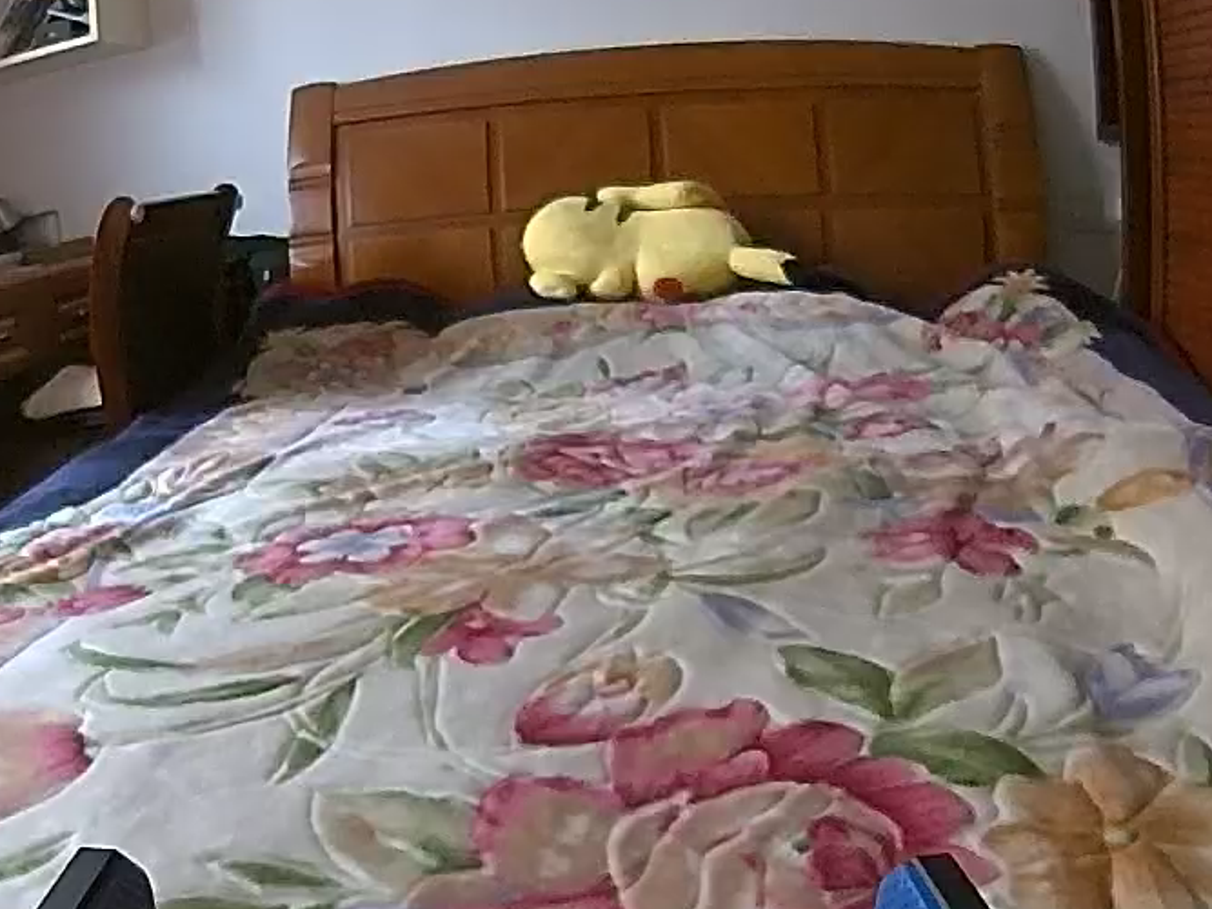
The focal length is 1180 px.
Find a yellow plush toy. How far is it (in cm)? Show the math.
Location: (669, 239)
Endpoints: (524, 254), (743, 233)
Apparent size = √((743 - 524)² + (254 - 233)²) = 220 px
Real size ≈ 36.3 cm
Distance from the camera = focal length · real size / apparent size = 1180 · 36.3 / 220 = 194.7 cm
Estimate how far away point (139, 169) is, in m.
2.22
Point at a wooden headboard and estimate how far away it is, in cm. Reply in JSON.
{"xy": [891, 166], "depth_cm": 191.2}
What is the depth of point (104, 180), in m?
2.23
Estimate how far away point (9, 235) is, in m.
2.23
